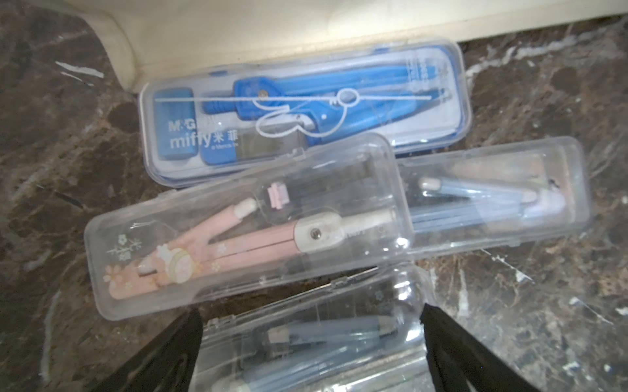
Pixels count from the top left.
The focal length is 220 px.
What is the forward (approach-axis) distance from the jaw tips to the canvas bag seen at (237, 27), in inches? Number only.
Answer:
2.3
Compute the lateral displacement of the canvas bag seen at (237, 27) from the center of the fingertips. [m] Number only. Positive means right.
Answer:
-0.033
